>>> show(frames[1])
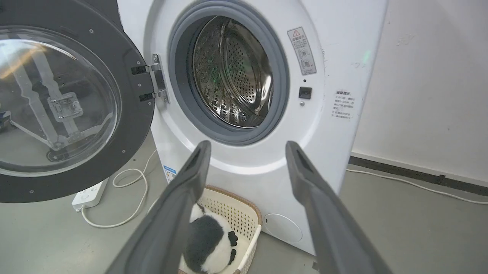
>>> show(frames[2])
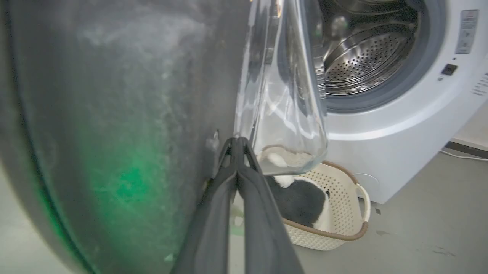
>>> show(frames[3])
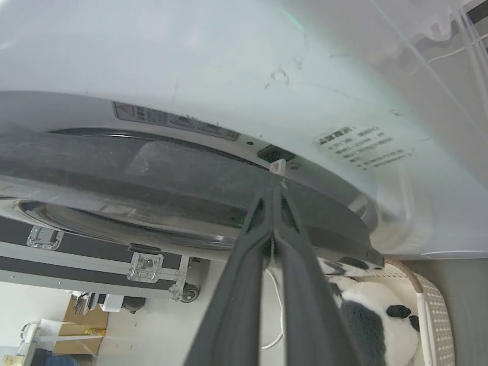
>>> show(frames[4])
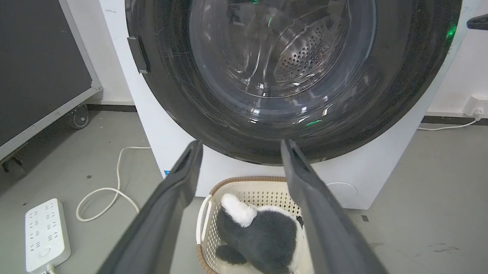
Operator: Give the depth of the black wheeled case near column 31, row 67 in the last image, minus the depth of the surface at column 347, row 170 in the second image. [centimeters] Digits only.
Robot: 17.2
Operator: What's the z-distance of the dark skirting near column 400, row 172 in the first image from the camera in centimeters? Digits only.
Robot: 79.0
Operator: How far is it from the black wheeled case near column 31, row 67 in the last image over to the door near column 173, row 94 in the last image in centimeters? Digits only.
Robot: 81.1
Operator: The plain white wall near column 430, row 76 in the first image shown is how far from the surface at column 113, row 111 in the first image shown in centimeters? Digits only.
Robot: 99.5
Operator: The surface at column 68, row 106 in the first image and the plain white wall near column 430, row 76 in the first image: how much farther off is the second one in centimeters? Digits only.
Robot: 22.3
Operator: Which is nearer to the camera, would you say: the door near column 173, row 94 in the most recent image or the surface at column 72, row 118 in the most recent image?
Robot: door near column 173, row 94 in the most recent image
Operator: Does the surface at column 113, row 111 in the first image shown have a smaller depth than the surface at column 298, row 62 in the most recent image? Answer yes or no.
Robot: No.
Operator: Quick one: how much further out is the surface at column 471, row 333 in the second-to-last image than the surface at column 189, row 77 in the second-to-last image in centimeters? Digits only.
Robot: 28.8
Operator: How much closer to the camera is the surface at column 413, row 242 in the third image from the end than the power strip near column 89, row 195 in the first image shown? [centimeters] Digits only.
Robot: 21.5
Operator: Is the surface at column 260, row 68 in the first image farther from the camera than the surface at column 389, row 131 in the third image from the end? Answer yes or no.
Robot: Yes.
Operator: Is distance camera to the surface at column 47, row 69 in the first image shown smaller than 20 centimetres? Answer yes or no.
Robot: No.
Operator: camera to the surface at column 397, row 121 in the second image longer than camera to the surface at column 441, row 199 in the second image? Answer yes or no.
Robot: No.
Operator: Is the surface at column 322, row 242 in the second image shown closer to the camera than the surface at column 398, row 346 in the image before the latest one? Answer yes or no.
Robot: No.
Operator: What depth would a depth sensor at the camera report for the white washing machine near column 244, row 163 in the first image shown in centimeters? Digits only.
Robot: 51.2
